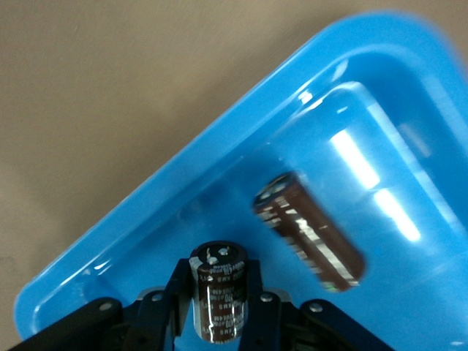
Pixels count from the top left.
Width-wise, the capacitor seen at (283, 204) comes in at 2.3 cm.
